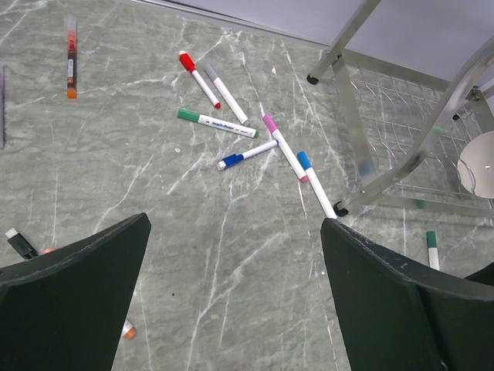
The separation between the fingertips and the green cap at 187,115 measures 31.5 cm.
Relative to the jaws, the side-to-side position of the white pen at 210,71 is 5.6 cm left.
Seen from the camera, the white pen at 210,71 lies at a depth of 47.8 cm.
